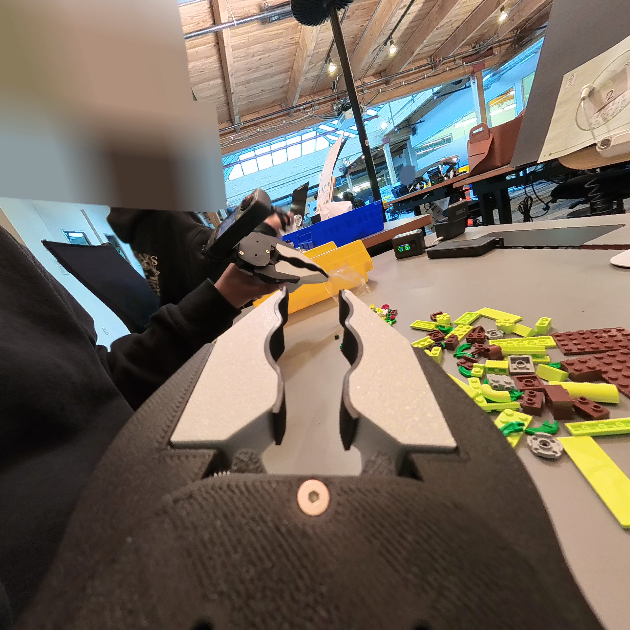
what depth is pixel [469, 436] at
6.5 centimetres
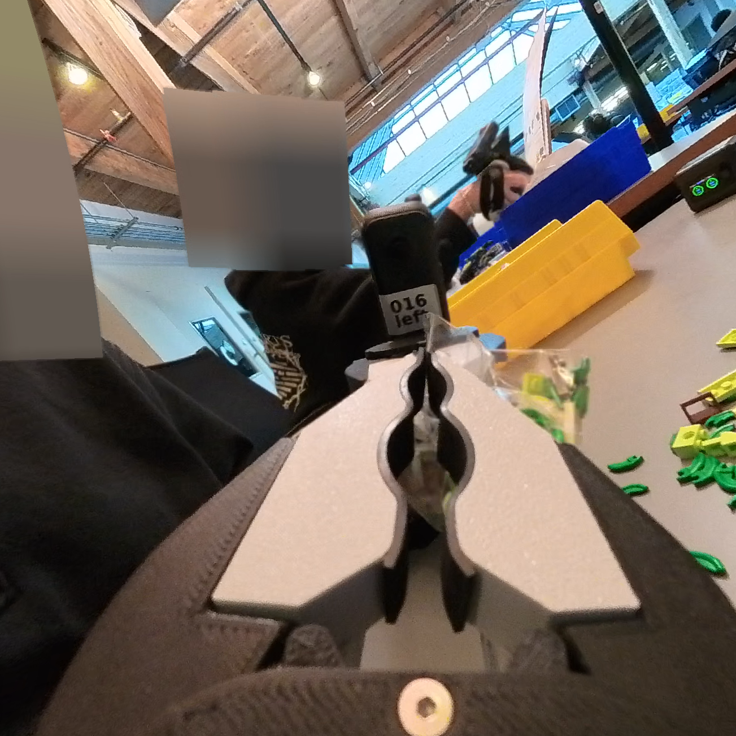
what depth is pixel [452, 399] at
10.6 centimetres
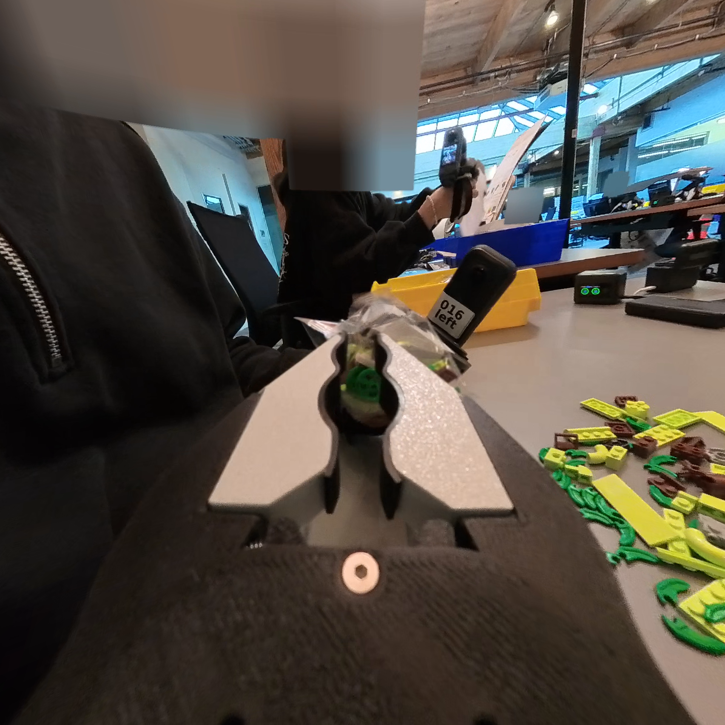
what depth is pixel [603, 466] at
22.8 centimetres
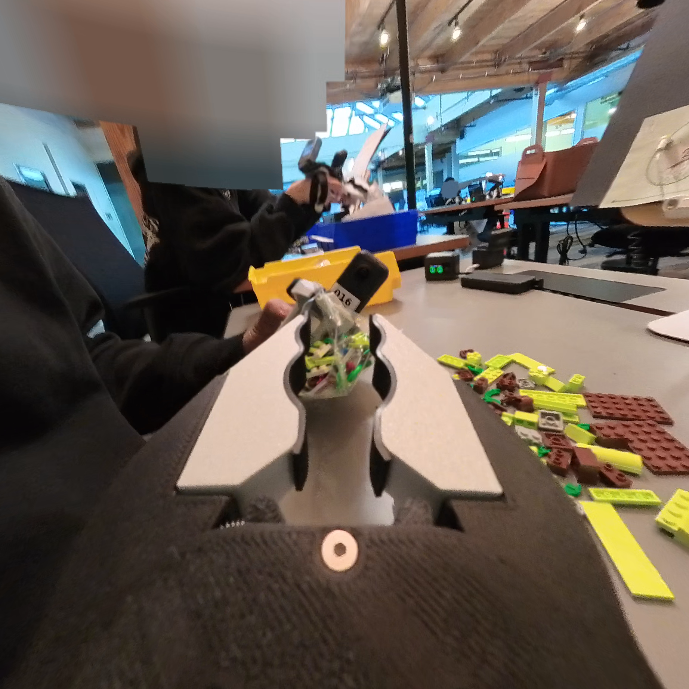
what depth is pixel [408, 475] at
6.8 centimetres
